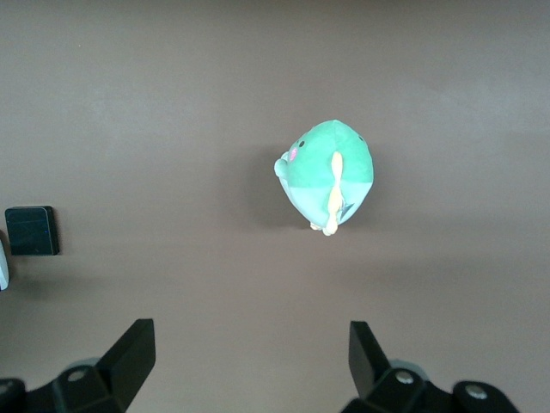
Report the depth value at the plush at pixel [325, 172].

364 mm

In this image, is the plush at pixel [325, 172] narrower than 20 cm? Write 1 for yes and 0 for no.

1

